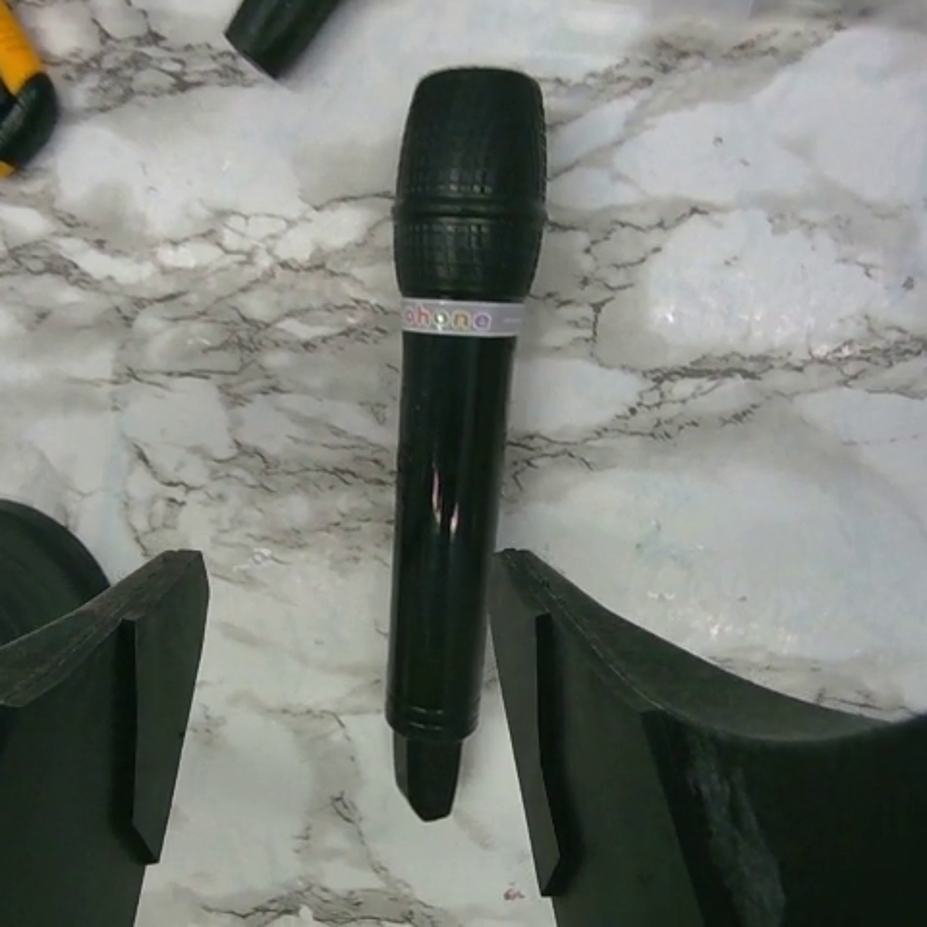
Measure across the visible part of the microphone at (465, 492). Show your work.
Real span ~ 22.6 cm
Edges: (461, 764), (472, 69)
Span in pixels = sqrt((472 - 461)**2 + (764 - 69)**2) = 695 px
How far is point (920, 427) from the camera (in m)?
0.227
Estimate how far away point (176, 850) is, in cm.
30.7
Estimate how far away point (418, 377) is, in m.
0.221
